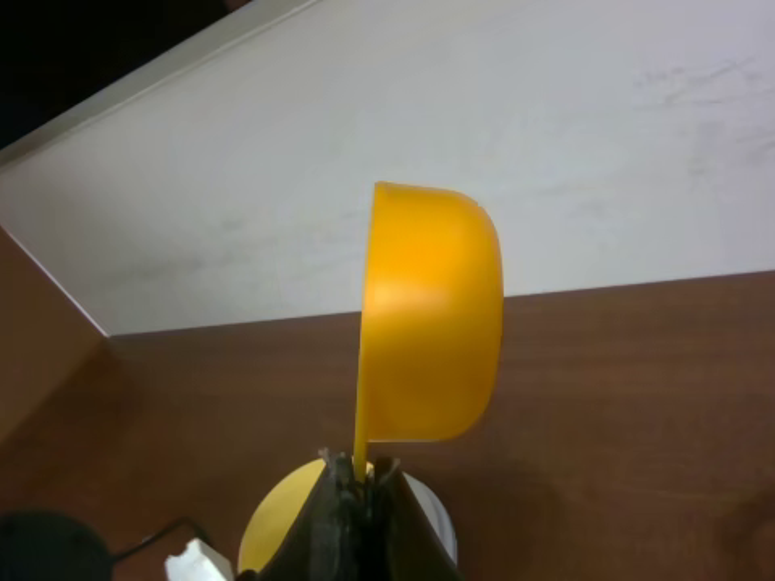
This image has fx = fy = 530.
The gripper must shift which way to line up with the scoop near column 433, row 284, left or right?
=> right
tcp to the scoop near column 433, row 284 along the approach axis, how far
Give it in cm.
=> 1.4 cm
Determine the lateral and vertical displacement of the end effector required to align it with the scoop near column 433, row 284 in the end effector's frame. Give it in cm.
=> 1.1 cm to the right, then 3.3 cm up
